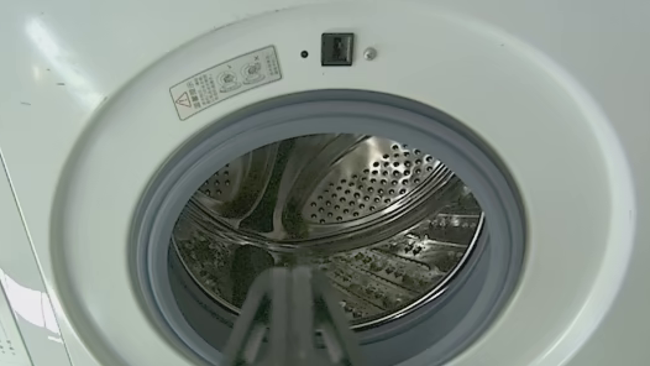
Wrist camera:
pixel (x=588, y=231) or pixel (x=436, y=89) nearer to camera
Pixel (x=436, y=89)
pixel (x=609, y=19) or pixel (x=566, y=252) nearer to camera
Pixel (x=609, y=19)
Distance of pixel (x=472, y=97) from the lens, in metres? Round it.
Approximately 0.45 metres
Check whether the distance from the camera to pixel (x=634, y=120) is below 1 metre.
Yes
Please report the distance between the lens and pixel (x=493, y=56). Measure in metres. Round it.
Approximately 0.44 metres
Estimate the real-world distance between pixel (x=472, y=97) and pixel (x=609, y=19). Measure in metres. Round it.
Approximately 0.10 metres
